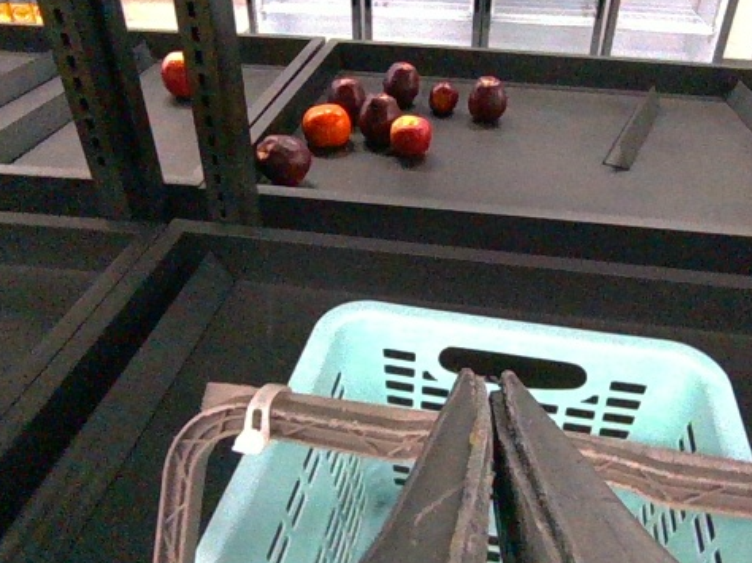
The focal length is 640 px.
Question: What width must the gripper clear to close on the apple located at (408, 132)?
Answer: 69 mm

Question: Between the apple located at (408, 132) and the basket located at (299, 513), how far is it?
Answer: 809 mm

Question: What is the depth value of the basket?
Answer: 384 mm

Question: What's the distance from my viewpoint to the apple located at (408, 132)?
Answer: 1102 mm

